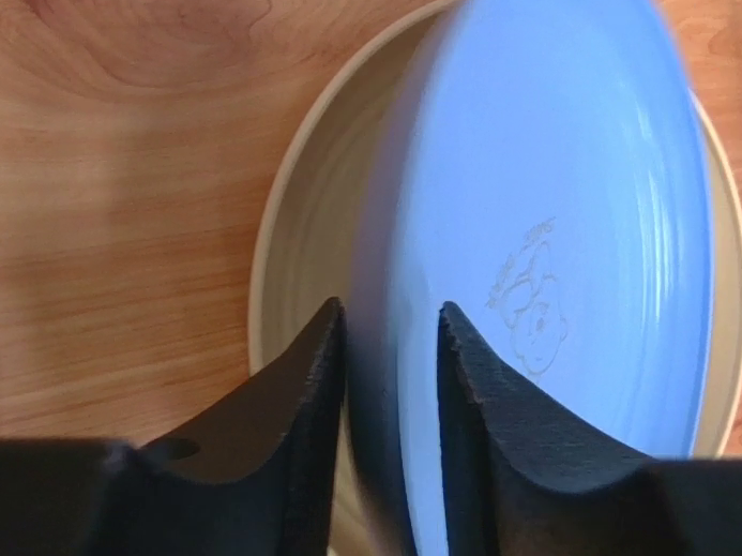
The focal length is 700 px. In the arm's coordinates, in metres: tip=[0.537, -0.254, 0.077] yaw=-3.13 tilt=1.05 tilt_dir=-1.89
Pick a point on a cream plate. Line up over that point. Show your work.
Cream plate: pixel (304, 223)
Where the gripper would land: (287, 308)
Error right in the picture ≈ 0.000 m
Error up in the picture ≈ 0.024 m
Picture right, in the arm's axes = (cos(yaw), sin(yaw)) = (cos(-3.13), sin(-3.13)) = (-1.000, -0.012)
Picture up, in the arm's axes = (-sin(yaw), cos(yaw)) = (0.012, -1.000)
Move = error right × picture right + error up × picture up = 0.000 × (-1.000, -0.012) + 0.024 × (0.012, -1.000) = (0.000, -0.024) m
New position = tip + move = (0.537, -0.254) + (0.000, -0.024) = (0.537, -0.278) m
Length of the move = √(0.000² + (-0.024)²) = 0.024 m
Lined up before moving (within 0.02 m)? 0.024 ≥ 0.02, so no
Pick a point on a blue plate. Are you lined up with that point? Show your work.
Blue plate: pixel (569, 205)
Where the gripper would land: (287, 308)
Error right in the picture ≈ 0.075 m
Error up in the picture ≈ 0.032 m
Picture right, in the arm's axes = (cos(yaw), sin(yaw)) = (cos(-3.13), sin(-3.13)) = (-1.000, -0.012)
Picture up, in the arm's axes = (-sin(yaw), cos(yaw)) = (0.012, -1.000)
Move = error right × picture right + error up × picture up = 0.075 × (-1.000, -0.012) + 0.032 × (0.012, -1.000) = (-0.075, -0.033) m
New position = tip + move = (0.537, -0.254) + (-0.075, -0.033) = (0.462, -0.287) m
Length of the move = √((-0.075)² + (-0.033)²) = 0.082 m
Lined up (within 0.02 m)? 0.082 ≥ 0.02, so no
